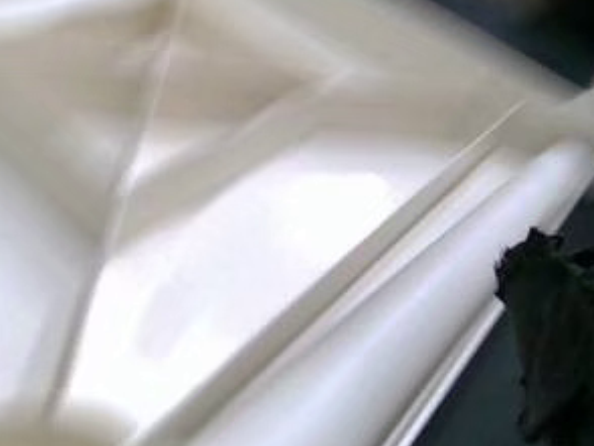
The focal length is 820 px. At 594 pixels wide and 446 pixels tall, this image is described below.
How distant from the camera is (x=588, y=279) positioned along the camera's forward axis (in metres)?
0.094

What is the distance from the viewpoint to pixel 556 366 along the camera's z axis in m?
0.095

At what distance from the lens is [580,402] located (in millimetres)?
90

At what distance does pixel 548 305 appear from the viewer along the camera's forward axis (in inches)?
3.91
